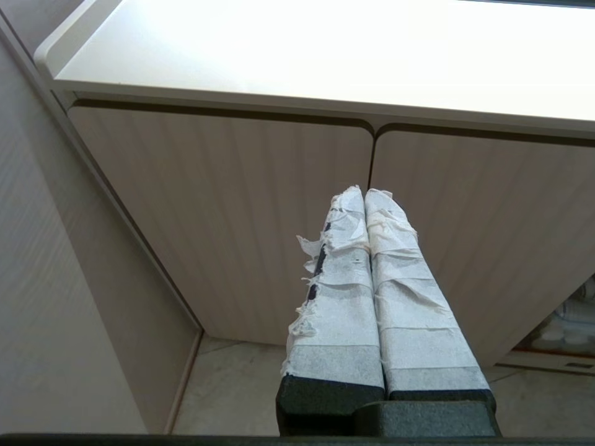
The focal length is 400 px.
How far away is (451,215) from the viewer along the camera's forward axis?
613mm

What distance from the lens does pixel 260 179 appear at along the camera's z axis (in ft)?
2.029

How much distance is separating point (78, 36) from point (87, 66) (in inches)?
2.19

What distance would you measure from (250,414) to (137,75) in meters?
0.967

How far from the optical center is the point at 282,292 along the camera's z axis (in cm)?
93.8

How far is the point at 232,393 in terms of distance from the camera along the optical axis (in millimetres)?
1193

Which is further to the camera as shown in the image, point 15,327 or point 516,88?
point 15,327

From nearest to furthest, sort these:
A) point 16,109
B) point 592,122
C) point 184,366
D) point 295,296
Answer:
point 592,122
point 16,109
point 295,296
point 184,366

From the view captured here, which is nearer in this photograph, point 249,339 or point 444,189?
point 444,189

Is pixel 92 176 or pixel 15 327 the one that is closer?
pixel 15 327

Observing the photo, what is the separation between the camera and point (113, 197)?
0.757 m

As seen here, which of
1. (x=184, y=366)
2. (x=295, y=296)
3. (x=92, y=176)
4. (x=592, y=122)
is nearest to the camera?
(x=592, y=122)

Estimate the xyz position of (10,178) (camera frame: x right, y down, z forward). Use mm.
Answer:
(-378, -59, 563)

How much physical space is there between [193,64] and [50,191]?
30.0 cm

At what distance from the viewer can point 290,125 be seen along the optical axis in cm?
51.9

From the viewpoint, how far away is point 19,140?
0.572 meters

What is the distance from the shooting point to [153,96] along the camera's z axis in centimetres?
53.2

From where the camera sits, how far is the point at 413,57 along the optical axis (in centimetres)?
52.3

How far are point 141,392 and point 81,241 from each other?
0.448 m

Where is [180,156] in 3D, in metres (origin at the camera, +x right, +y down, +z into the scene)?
(-0.169, -0.097, 0.604)

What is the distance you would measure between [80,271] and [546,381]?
1.255 metres

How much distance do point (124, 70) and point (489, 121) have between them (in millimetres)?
453

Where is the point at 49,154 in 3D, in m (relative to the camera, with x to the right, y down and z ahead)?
(-0.363, -0.100, 0.621)
